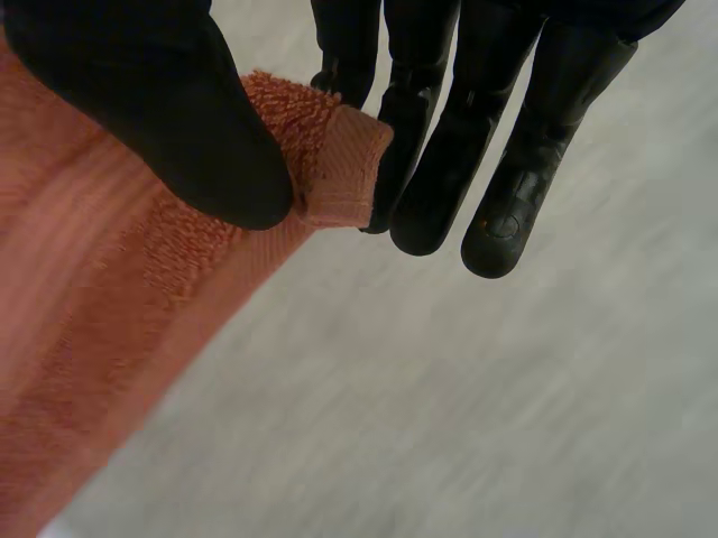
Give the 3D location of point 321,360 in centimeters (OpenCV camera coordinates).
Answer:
(-3.9, 11.0, 51.0)

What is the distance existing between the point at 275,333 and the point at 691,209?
19.78 inches

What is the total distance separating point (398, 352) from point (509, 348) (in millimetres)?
128

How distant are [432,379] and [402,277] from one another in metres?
0.123

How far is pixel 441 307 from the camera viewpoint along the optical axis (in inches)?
20.10

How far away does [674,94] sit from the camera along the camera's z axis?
50.9 cm

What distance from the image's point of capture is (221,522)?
507 mm

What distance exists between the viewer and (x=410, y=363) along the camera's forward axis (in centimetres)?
51.0

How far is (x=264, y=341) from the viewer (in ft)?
1.672

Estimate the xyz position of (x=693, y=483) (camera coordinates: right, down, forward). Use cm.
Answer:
(38.9, 25.1, 50.4)

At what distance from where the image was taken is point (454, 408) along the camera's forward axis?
20.03 inches

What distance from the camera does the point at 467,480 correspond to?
50.7 cm

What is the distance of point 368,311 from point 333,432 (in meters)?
0.146

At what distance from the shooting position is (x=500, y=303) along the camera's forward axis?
1.674ft

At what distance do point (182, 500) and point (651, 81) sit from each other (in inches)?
28.79

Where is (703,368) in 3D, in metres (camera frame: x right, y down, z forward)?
(0.402, 0.119, 0.504)

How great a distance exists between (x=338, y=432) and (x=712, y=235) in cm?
48.8

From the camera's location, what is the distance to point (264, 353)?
510 mm
